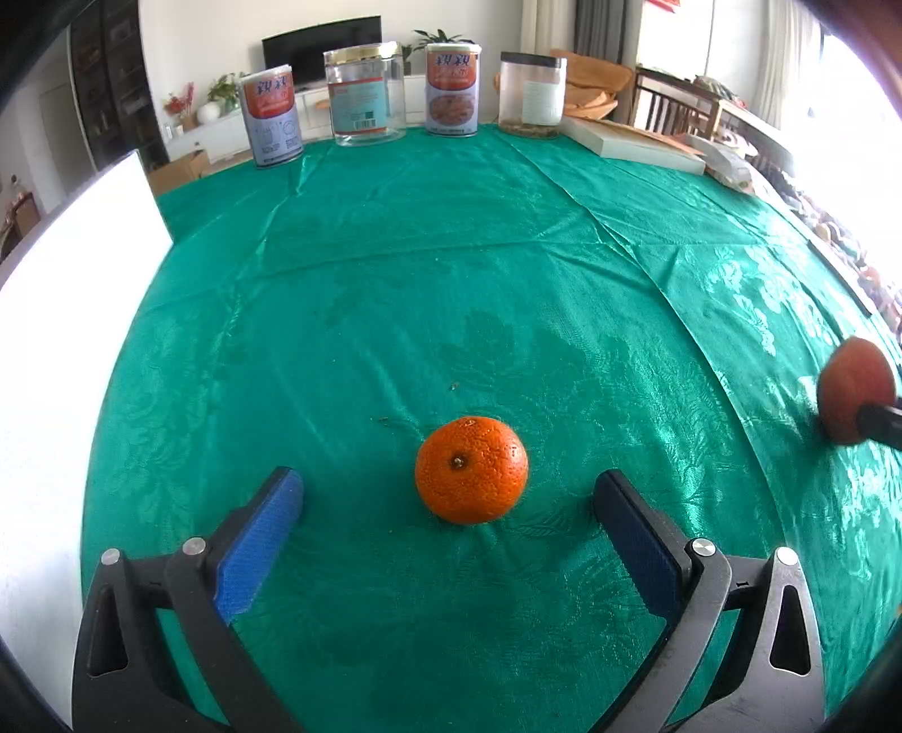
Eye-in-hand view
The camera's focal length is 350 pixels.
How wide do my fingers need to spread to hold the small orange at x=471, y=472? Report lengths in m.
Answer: 0.033 metres.
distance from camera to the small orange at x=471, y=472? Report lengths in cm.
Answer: 9.2 centimetres.
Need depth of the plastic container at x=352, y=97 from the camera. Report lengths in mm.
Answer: 283 millimetres.
